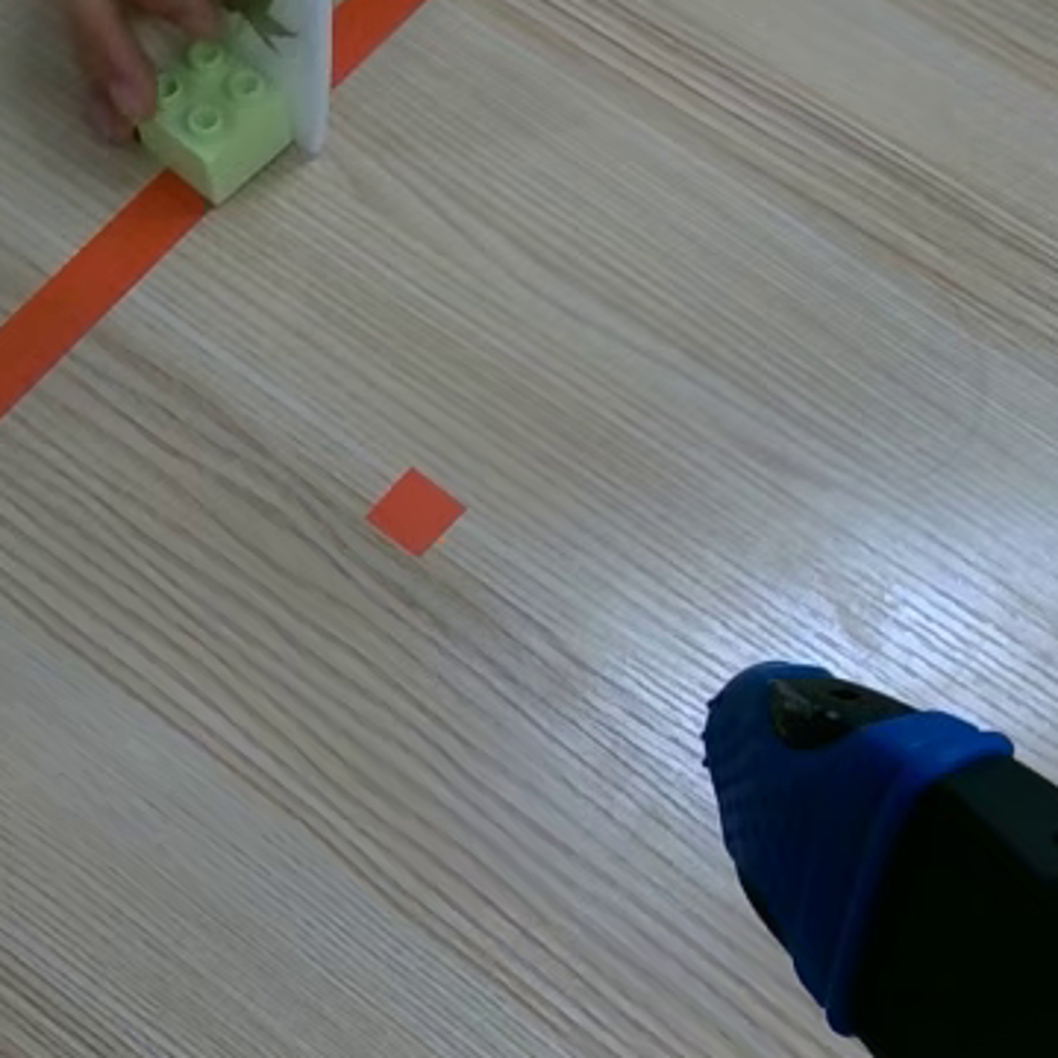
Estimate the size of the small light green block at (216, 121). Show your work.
Physical span ≈ 3.8 cm
Edges: (165, 69), (262, 167)
Span in the image = sqrt((262 - 165)^2 + (167 - 69)^2) = 138 px
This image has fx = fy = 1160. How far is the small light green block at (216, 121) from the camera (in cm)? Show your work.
Depth = focal length * physical span / span in the image = 1160 * 3.8 / 138 = 31.9 cm
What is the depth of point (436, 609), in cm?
30.7
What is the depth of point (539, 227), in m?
0.35
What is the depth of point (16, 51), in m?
0.36
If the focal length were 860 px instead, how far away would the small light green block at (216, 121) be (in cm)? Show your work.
Depth = focal length * physical span / span in the image = 860 * 3.8 / 138 = 23.7 cm
